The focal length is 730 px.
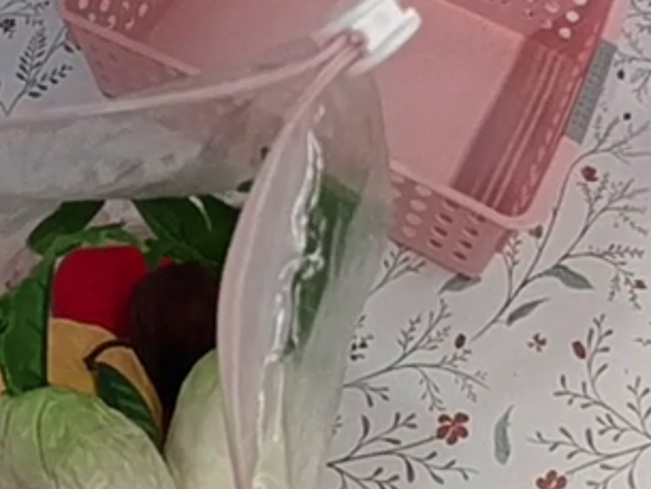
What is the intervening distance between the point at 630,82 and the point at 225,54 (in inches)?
11.22

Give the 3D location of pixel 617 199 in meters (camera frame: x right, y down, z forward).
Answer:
(0.186, -0.027, 0.437)

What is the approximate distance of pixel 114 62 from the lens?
395mm

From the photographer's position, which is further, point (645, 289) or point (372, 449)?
point (645, 289)

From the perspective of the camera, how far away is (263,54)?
466 mm

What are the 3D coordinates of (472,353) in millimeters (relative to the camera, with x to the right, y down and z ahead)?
(80, 59, 389)

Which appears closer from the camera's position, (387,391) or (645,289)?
(387,391)

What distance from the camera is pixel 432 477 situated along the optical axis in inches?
14.12

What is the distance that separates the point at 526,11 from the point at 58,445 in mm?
416

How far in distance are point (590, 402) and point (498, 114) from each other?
18.9 centimetres

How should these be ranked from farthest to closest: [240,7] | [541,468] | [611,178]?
[240,7], [611,178], [541,468]

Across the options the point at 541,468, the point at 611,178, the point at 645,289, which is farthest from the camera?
the point at 611,178

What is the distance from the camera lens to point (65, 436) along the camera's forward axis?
179 millimetres

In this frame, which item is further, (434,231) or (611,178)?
(611,178)

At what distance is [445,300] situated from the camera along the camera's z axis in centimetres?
40.1

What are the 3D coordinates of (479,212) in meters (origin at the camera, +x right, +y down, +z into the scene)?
(0.071, -0.014, 0.331)

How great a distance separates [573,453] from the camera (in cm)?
36.7

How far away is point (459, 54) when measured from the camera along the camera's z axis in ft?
1.561

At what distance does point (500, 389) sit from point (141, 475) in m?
0.245

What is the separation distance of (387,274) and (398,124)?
3.95 inches

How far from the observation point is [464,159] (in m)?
0.439

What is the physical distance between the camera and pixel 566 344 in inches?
15.51

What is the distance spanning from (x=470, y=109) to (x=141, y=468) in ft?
1.117
